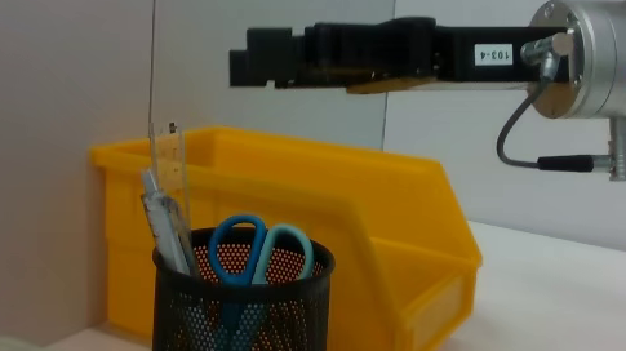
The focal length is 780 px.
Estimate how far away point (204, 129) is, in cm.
59.4
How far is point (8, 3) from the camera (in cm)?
43.1
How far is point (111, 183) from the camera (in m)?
0.494
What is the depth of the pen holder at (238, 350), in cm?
34.3
